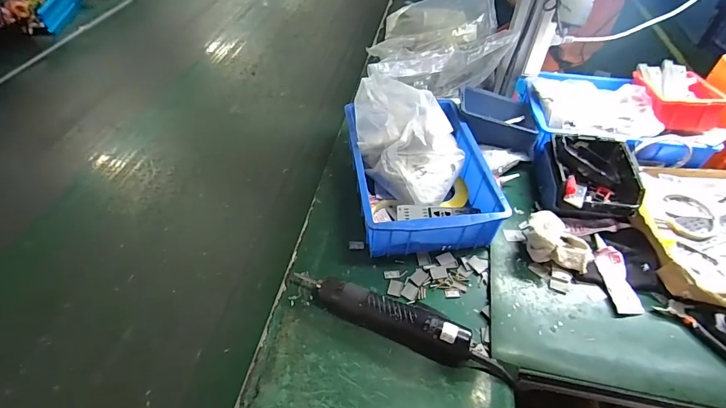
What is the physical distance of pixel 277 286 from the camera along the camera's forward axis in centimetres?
54.3

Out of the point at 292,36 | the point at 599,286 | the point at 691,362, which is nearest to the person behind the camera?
the point at 691,362

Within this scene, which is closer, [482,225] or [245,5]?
[482,225]

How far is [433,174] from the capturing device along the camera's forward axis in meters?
0.597

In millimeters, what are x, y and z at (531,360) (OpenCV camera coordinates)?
(204, 190, 471)

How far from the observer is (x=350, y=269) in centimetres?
55.6

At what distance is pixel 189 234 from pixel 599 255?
0.619m

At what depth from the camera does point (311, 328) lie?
0.492m

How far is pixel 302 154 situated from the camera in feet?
2.390

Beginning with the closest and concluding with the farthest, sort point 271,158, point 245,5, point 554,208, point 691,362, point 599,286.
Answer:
point 691,362 → point 599,286 → point 554,208 → point 271,158 → point 245,5

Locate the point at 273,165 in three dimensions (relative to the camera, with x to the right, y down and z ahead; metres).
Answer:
(-0.165, -0.072, 0.714)

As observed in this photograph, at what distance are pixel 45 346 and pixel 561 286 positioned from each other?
678 mm

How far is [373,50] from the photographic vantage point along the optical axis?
913 millimetres

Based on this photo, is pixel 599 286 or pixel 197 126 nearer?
pixel 599 286

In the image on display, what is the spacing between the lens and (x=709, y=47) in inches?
78.66

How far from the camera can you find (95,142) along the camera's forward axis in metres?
0.752

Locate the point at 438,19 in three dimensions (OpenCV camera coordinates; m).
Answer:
(0.191, -0.465, 0.977)

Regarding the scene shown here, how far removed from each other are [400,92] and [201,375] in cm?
46.8

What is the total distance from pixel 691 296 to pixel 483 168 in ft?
1.013

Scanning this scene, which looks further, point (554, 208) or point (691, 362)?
point (554, 208)

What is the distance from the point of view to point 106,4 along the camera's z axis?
1.193m

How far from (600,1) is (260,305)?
112.5cm

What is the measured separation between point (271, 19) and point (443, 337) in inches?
40.69
